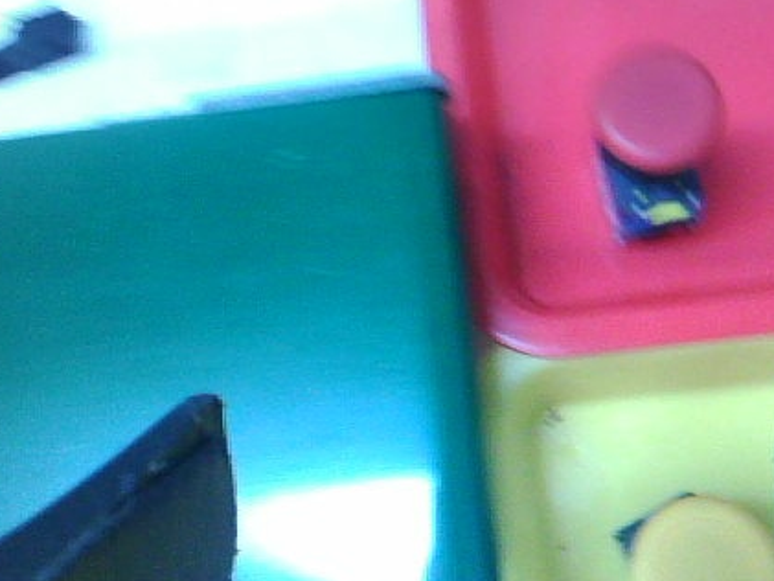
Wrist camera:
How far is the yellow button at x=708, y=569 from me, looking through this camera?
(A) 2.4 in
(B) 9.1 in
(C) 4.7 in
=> (B) 9.1 in
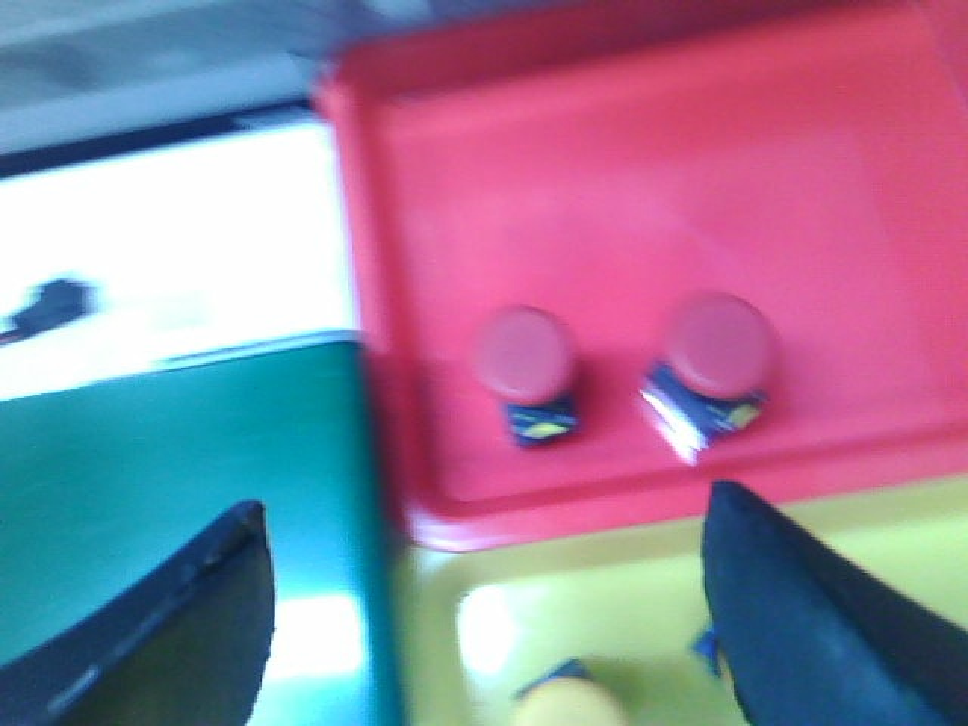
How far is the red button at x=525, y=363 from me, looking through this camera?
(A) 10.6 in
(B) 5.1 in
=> (A) 10.6 in
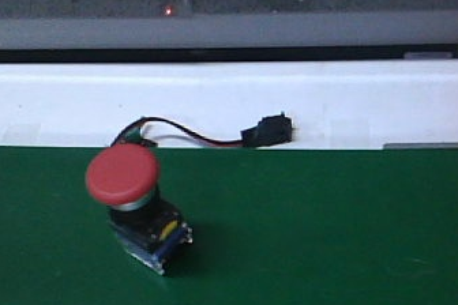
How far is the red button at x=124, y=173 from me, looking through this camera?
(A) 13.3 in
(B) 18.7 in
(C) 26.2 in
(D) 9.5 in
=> (A) 13.3 in
